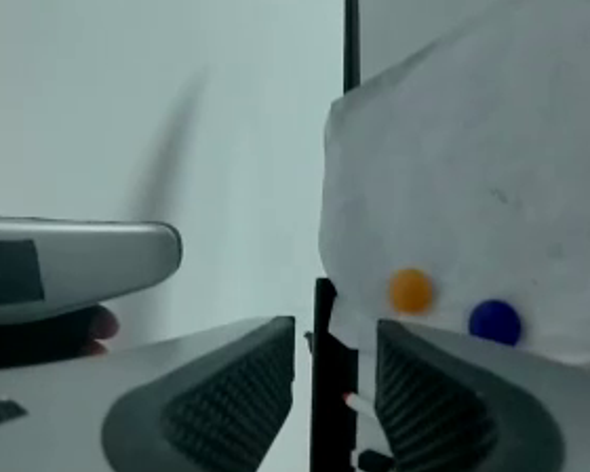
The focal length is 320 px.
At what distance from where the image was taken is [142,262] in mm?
110

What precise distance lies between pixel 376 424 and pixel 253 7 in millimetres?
764

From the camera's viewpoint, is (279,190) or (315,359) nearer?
(315,359)

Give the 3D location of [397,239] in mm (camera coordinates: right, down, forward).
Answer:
(69, 4, 214)

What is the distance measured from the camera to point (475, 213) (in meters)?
0.17

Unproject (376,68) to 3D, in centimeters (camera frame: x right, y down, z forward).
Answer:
(6.9, -14.3, 24.3)

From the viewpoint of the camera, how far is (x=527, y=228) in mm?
144

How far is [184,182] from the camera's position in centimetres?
51.0

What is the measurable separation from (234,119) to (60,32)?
0.34 meters

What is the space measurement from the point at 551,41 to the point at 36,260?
0.24m

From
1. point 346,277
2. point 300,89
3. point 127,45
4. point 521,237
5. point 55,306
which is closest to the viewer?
point 55,306

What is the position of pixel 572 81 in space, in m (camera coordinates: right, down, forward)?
(0.142, -0.073, 0.115)

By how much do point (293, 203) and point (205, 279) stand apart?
0.22m

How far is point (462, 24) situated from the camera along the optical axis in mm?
162

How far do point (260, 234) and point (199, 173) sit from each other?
5.98 inches

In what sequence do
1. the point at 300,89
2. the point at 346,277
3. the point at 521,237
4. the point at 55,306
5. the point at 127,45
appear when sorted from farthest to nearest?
the point at 300,89 → the point at 127,45 → the point at 346,277 → the point at 521,237 → the point at 55,306

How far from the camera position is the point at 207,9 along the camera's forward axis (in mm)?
535

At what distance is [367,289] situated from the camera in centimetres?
22.9

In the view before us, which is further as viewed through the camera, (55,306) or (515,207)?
(515,207)

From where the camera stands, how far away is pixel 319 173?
673mm

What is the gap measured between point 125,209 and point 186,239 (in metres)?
0.10

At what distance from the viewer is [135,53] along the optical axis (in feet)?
1.52

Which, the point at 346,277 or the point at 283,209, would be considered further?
the point at 283,209
